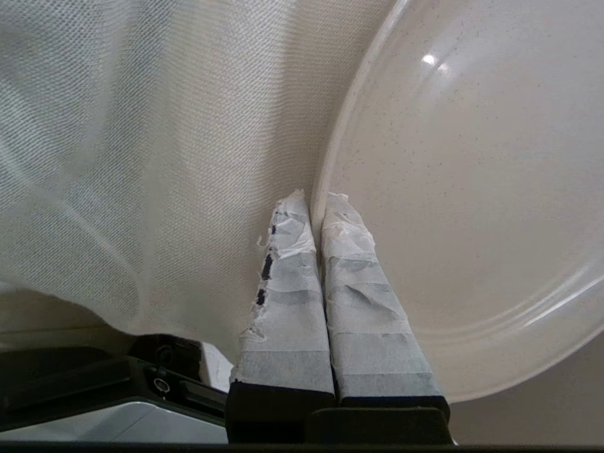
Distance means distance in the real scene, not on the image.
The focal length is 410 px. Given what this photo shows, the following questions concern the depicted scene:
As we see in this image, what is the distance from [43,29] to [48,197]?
0.052 m

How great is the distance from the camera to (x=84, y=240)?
0.452 ft

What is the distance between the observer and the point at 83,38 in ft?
0.322

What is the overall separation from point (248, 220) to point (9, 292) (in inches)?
23.60

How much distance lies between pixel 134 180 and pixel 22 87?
0.122ft

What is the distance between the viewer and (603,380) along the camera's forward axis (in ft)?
0.718

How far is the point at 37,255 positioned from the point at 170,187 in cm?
5.6

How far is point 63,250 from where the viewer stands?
139 mm

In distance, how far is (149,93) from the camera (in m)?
0.109

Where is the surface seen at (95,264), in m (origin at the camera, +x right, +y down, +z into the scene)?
(-0.076, 0.014, 0.146)

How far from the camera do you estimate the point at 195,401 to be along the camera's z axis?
490 mm

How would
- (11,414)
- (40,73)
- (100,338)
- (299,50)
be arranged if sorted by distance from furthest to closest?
(100,338) → (11,414) → (299,50) → (40,73)

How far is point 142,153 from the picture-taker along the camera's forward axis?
11.8 cm

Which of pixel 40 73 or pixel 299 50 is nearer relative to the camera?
pixel 40 73

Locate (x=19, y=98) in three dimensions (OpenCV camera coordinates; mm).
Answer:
(-74, -34, 102)

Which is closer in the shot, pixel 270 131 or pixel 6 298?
pixel 270 131

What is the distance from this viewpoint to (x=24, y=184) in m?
0.119
